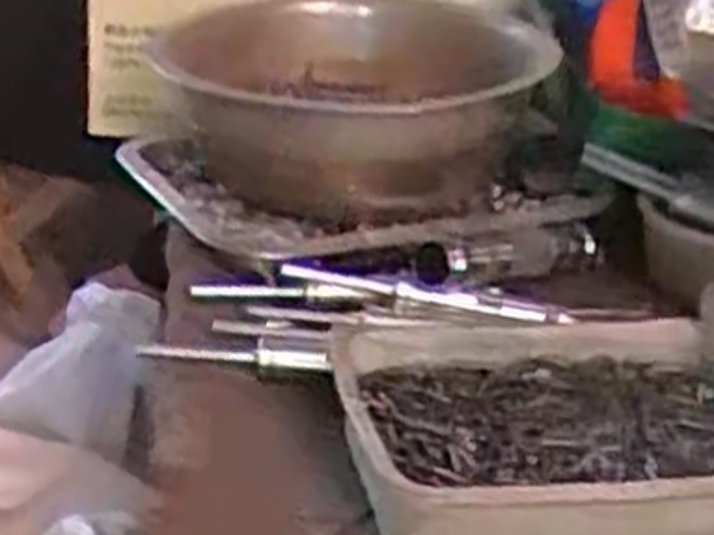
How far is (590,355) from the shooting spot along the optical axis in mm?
559

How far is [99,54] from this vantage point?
0.806 meters

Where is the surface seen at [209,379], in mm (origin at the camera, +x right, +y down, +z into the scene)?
(-66, 50, 570)

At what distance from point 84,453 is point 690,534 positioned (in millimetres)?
728

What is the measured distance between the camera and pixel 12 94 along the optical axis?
4.353 ft

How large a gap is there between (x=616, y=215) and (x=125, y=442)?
58.8 centimetres

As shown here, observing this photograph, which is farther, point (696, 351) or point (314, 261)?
point (314, 261)

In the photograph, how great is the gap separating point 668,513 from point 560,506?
45 millimetres

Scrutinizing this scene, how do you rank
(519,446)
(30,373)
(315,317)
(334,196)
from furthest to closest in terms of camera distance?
1. (30,373)
2. (334,196)
3. (315,317)
4. (519,446)

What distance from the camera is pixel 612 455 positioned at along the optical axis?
497 millimetres

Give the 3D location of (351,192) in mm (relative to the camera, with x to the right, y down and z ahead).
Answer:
(-3, -40, 678)

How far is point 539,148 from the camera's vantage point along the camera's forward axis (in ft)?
2.607

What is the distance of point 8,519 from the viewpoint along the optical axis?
3.627 ft

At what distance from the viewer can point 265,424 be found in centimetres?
54.5

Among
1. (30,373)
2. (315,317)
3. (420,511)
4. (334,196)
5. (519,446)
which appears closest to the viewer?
(420,511)

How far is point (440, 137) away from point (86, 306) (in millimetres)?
532

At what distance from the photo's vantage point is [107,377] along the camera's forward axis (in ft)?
3.709

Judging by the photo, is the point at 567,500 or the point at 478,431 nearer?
the point at 567,500

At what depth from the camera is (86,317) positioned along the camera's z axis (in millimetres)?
1118

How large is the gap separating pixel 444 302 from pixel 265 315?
0.286 ft

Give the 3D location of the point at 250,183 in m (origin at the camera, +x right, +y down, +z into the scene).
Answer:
(-0.055, -0.044, 0.665)

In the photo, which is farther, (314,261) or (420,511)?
(314,261)

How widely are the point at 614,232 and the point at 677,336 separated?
18.9 centimetres
